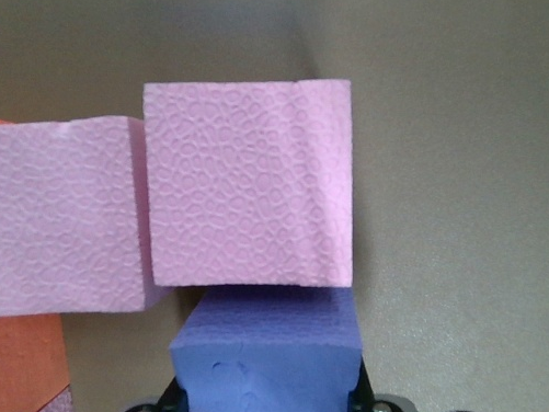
Could you work out the distance between the surface at 202,136 and the surface at 226,9? Answer in cm.
Around 9.0 cm.

What distance is the surface at 413,229 from the camera at? Answer in cm.
Around 18.2 cm.

How far does the surface at 480,19 lie from the point of view of this shot? Answer in cm.
Around 17.4 cm.

Between the surface at 255,79 and the surface at 197,144, which is at greater depth?
The surface at 255,79.

